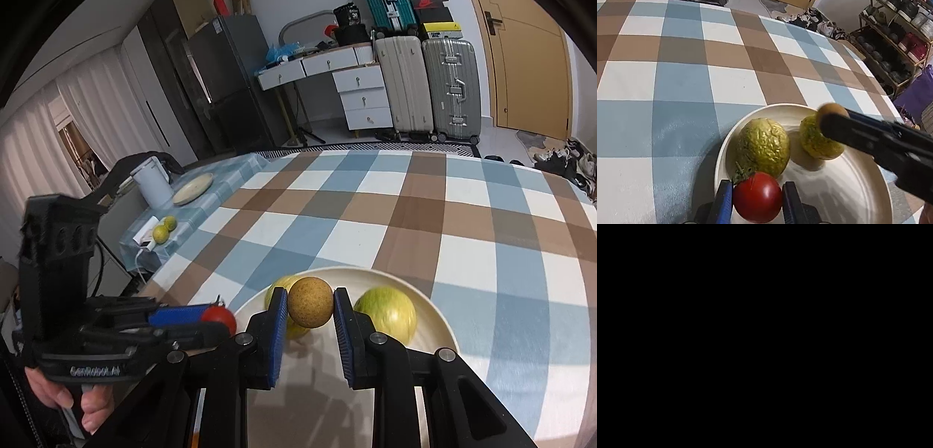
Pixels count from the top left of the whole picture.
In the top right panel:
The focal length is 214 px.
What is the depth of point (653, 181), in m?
0.16
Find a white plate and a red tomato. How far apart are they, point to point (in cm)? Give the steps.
White plate: at (860, 192), depth ≈ 23.4 cm
Red tomato: at (758, 202), depth ≈ 11.2 cm
Difference in the image plane ≈ 13.2 cm
Depth difference = 23.4 - 11.2 = 12.2 cm
Total distance = √(difference in the image plane² + depth difference²) = √(13.2² + 12.2²) = 18.0 cm
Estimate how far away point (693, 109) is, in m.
0.22
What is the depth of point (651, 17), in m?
0.30
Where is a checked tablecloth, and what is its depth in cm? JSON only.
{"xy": [624, 88], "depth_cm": 20.1}
